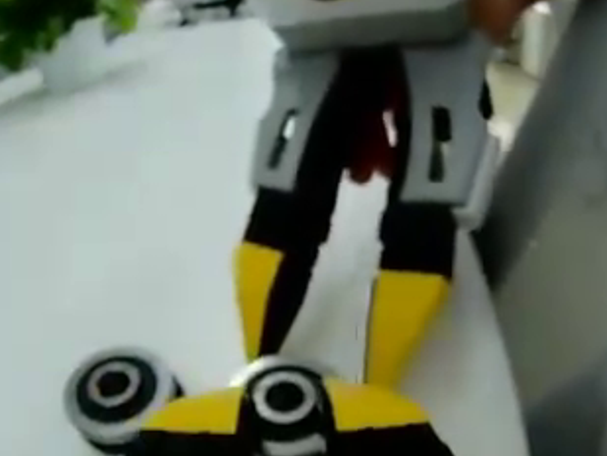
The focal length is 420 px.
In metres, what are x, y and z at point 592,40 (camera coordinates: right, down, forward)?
(0.161, -0.097, 0.172)

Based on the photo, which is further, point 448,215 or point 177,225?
point 177,225

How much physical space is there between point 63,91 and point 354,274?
2.322 feet

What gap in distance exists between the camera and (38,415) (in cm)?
13.3

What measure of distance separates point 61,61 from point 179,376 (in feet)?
2.29

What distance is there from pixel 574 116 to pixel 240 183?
224mm

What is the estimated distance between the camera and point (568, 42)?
18.8 centimetres

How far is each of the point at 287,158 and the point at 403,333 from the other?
0.08 meters

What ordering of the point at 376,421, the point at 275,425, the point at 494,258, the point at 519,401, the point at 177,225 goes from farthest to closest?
the point at 177,225 → the point at 494,258 → the point at 519,401 → the point at 275,425 → the point at 376,421

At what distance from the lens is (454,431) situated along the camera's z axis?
131 mm

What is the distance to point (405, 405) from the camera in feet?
0.30

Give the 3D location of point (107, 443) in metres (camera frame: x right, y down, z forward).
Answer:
(-0.063, 0.072, 0.114)

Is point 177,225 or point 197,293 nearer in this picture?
point 197,293

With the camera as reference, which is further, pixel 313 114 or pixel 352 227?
pixel 352 227

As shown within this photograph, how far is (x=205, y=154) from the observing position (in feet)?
1.15

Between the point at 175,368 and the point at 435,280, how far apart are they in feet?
0.35

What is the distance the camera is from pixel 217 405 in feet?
0.32

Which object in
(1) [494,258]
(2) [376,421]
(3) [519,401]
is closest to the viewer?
(2) [376,421]

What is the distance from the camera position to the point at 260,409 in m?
0.12

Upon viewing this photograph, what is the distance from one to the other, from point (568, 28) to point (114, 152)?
0.39 meters

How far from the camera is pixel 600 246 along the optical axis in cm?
15.5

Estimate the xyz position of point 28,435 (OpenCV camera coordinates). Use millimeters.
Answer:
(-106, 85, 124)

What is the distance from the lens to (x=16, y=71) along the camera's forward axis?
599mm
